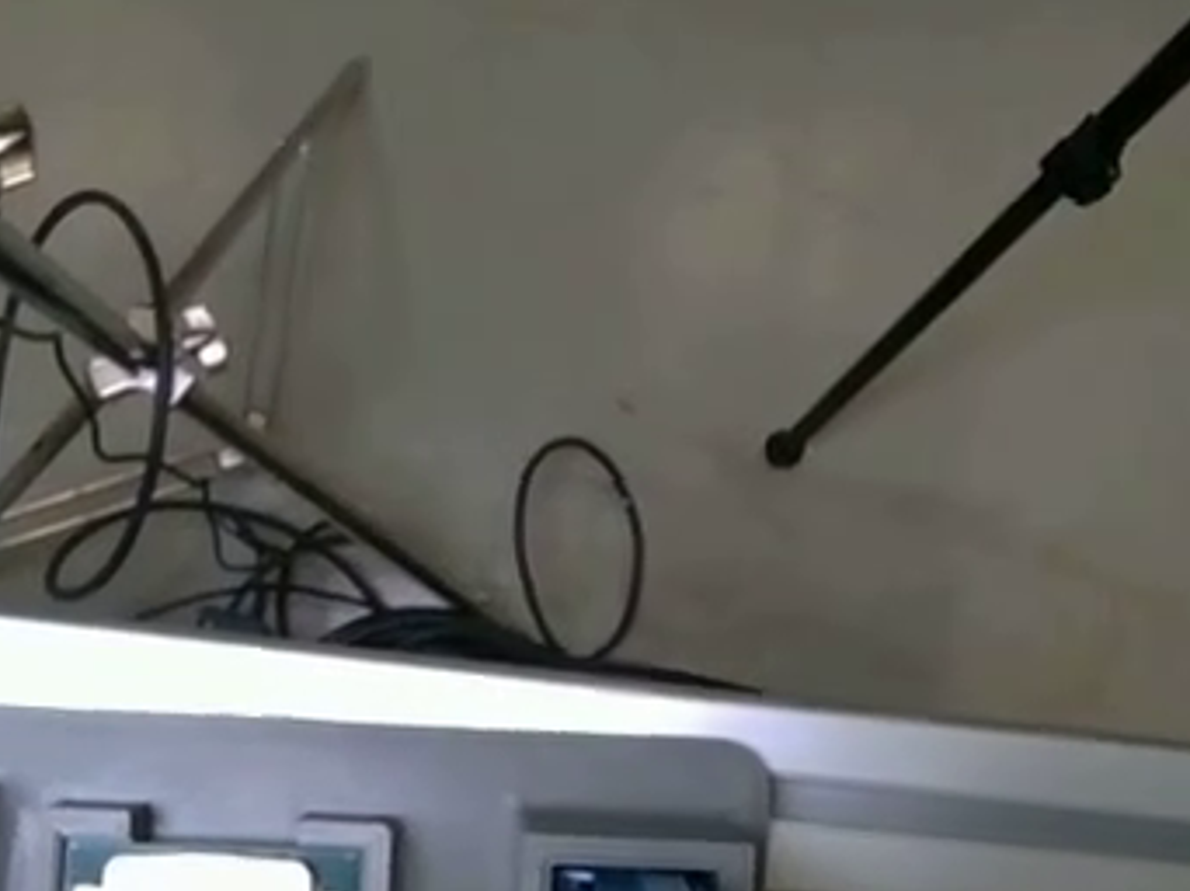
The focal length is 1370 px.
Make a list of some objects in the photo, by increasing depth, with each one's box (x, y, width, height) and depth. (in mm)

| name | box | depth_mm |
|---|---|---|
| black cable | [324, 606, 424, 87] | 1023 |
| black cable | [45, 487, 338, 122] | 1050 |

